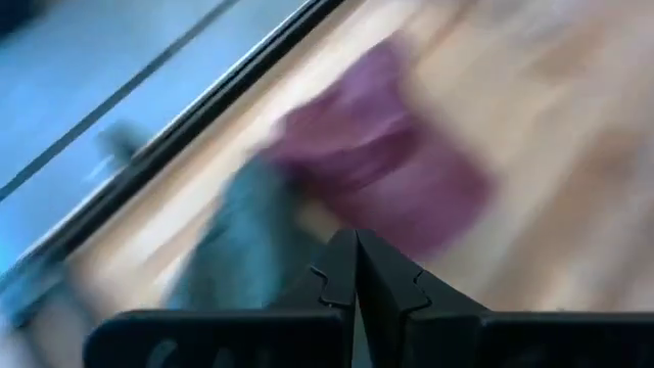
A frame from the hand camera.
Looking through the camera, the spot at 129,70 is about 1.714 m away.
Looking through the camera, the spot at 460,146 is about 0.334 m away.
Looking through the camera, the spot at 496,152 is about 0.326 m away.
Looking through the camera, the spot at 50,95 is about 1.743 m away.
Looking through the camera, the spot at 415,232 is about 0.307 m away.
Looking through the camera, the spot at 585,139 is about 0.315 m away.
